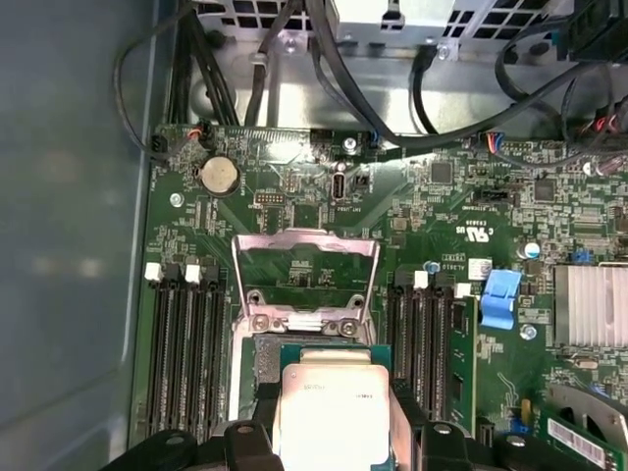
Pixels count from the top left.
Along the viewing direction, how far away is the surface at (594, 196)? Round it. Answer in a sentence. The surface at (594, 196) is at a depth of 8 inches.
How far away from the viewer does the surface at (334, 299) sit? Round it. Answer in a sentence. The range from the camera to the surface at (334, 299) is 8 inches.
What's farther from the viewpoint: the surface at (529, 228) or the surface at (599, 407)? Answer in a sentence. Comparing the surface at (599, 407) and the surface at (529, 228), the more distant object is the surface at (529, 228).
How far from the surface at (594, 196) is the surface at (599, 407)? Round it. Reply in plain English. Straight-line distance, the surface at (599, 407) to the surface at (594, 196): 5 inches.
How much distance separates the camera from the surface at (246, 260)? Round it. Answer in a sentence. From the viewpoint of this photo, the surface at (246, 260) is 8 inches away.
